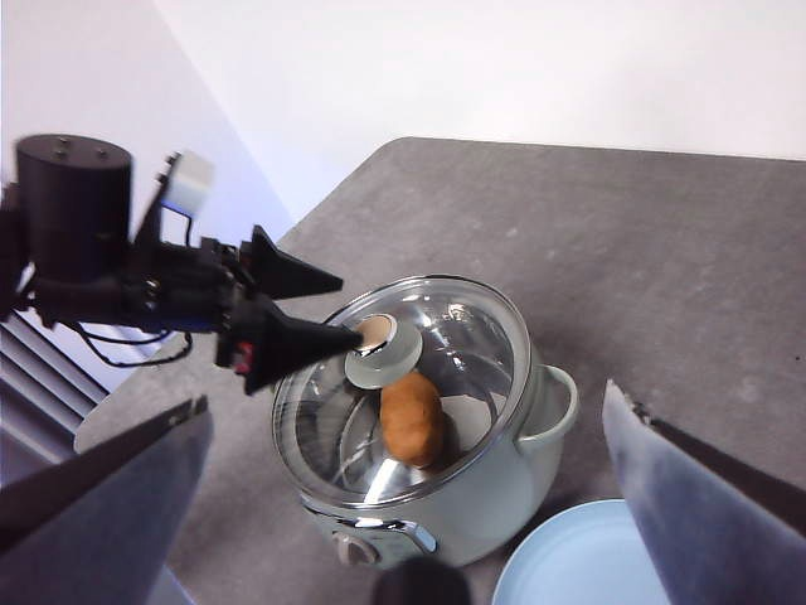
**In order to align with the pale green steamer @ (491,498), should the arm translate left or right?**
right

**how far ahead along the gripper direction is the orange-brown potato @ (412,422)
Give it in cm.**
30.4 centimeters

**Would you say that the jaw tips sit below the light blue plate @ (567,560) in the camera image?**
no

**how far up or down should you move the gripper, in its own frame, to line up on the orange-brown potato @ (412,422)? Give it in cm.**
down 20.4 centimeters

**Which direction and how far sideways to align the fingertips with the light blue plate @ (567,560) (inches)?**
right 4.9 inches

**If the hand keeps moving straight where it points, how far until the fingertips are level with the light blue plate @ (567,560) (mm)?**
237 millimeters

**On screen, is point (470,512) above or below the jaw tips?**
below

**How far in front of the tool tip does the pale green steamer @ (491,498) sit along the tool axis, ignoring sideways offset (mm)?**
233 millimeters

